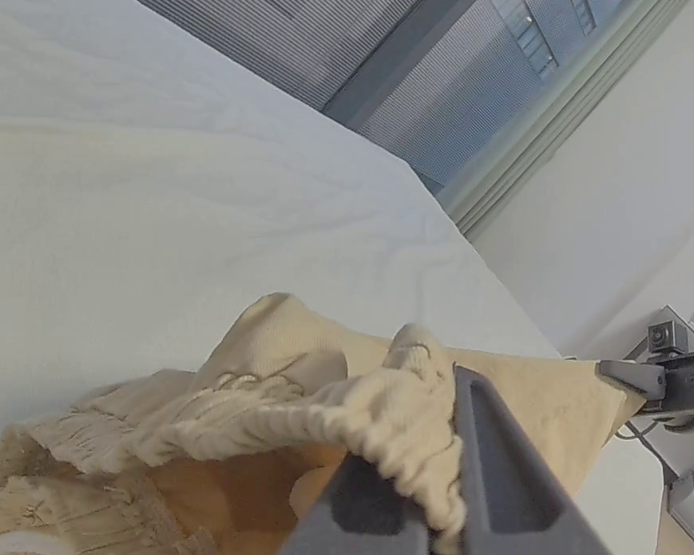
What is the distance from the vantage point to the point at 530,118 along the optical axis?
5.419 feet

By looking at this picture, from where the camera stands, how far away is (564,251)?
2004 millimetres

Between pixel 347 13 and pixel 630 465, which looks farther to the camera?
pixel 347 13

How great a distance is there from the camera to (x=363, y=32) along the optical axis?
129.5 centimetres

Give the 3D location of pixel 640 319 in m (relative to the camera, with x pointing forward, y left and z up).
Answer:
(1.980, -1.584, -0.316)

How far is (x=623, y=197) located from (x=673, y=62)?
0.82m

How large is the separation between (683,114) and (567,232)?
912 mm

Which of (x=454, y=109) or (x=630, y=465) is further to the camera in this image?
(x=454, y=109)

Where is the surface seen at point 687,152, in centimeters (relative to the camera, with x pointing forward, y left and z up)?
(161.3, -173.8, 55.5)

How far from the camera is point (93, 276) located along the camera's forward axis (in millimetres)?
347

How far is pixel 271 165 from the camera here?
0.75m

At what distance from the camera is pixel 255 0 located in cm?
106.6

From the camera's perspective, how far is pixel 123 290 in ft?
1.19

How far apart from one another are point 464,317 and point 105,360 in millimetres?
711

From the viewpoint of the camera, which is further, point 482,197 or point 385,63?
point 482,197

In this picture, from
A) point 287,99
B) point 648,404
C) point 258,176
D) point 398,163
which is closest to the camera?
point 648,404

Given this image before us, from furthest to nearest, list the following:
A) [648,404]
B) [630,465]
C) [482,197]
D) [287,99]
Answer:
[482,197] → [287,99] → [630,465] → [648,404]

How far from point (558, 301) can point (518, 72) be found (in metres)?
1.21

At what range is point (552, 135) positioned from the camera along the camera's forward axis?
1.80m

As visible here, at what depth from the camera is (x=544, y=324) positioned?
6.866 ft

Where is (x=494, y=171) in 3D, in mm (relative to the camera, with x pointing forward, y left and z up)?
(1804, -683, 478)

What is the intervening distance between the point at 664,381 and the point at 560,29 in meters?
1.84

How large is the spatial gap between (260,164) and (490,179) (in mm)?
1413
